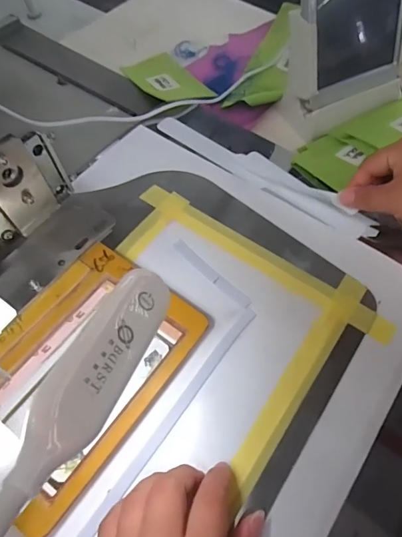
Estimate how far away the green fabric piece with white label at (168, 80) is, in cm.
55.0
